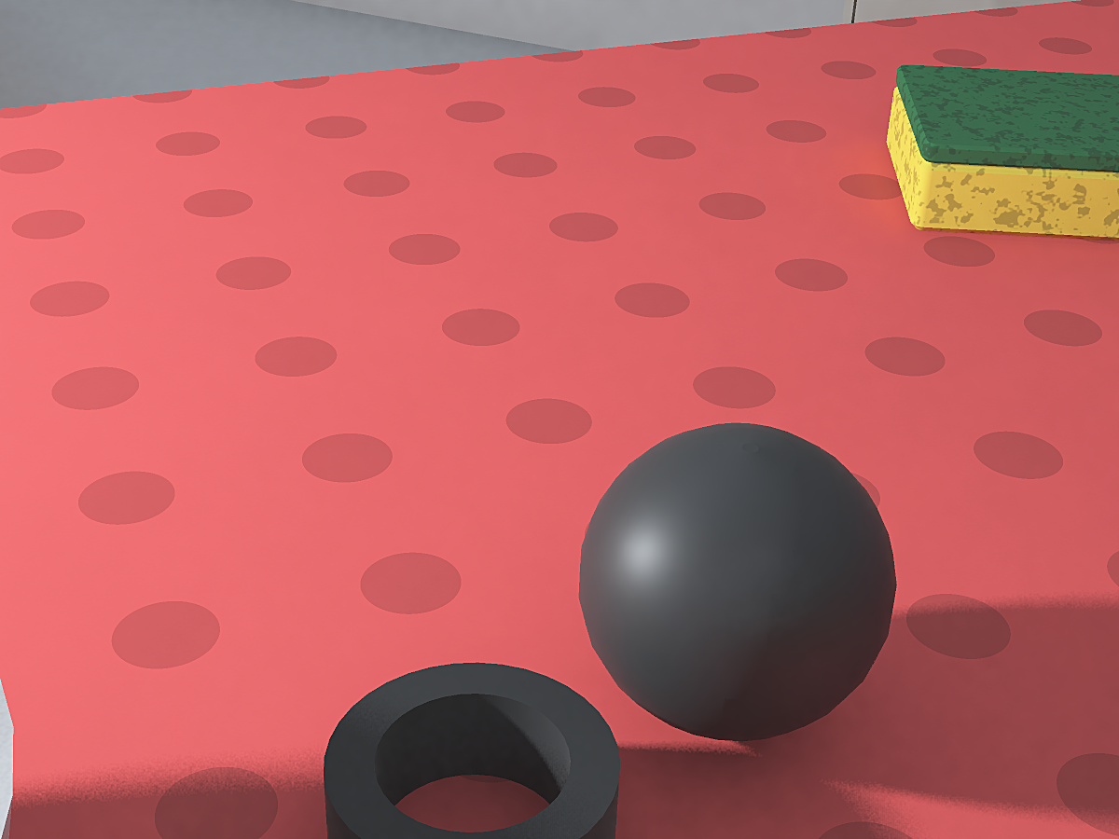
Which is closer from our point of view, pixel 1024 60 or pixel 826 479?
pixel 826 479

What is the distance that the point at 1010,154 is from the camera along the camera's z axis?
47.1cm

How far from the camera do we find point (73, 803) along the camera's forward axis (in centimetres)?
27.5

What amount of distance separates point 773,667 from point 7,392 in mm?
218

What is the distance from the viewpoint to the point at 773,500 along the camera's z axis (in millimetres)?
265

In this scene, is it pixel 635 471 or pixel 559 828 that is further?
pixel 635 471

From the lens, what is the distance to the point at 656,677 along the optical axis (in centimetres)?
26.9

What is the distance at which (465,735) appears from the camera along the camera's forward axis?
0.28m

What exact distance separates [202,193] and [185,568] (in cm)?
19.4

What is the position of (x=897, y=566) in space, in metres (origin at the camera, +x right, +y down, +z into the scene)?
(0.072, 0.031, 0.341)

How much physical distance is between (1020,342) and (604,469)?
132 millimetres

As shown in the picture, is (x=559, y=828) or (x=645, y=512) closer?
(x=559, y=828)

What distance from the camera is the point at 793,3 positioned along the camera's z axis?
2786 millimetres

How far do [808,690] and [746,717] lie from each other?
0.01m

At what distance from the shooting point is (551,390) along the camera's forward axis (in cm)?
39.9

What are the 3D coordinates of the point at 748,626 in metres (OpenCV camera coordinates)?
(0.031, 0.034, 0.260)

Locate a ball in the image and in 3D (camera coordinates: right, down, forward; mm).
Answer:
(737, 582), at (29, 27, 260)

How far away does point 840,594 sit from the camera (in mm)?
264
